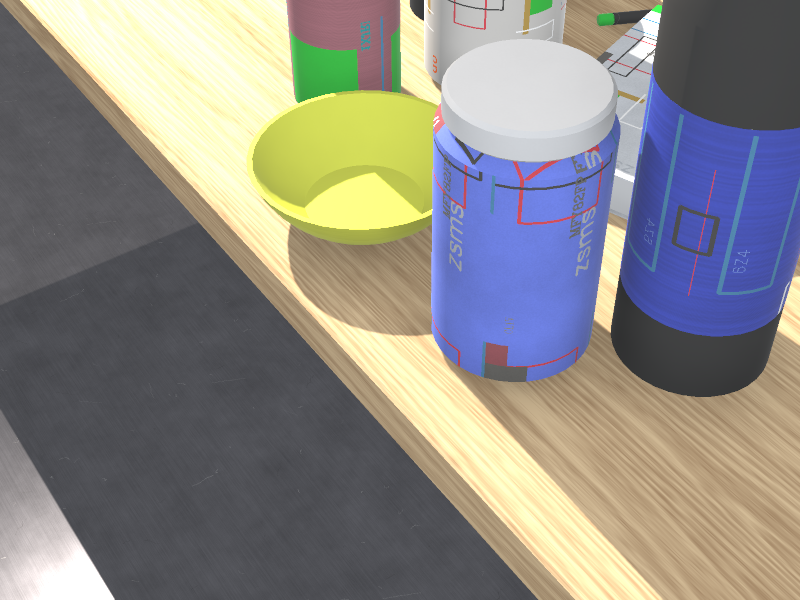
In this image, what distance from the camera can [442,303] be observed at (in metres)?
0.543

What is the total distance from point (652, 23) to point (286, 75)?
0.233m

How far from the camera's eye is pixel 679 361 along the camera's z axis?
537mm

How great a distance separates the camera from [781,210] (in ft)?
1.561

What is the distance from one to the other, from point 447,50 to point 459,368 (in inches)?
9.15

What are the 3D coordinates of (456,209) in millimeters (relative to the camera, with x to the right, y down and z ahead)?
(24, -38, 496)

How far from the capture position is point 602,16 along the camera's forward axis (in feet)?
2.573

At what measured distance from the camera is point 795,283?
1.985ft

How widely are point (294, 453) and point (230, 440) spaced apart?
0.272 feet

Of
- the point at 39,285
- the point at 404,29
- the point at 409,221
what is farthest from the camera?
the point at 39,285

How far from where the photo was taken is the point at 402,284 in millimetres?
607

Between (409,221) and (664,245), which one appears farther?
(409,221)

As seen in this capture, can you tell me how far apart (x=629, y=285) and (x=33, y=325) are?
1.227 m

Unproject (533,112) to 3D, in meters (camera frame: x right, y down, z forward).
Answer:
(0.053, -0.074, 0.467)

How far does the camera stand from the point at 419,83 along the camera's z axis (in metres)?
0.742

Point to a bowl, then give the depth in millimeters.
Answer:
(349, 166), 673 millimeters

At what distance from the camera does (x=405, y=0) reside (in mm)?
817

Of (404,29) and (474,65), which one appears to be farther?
(404,29)
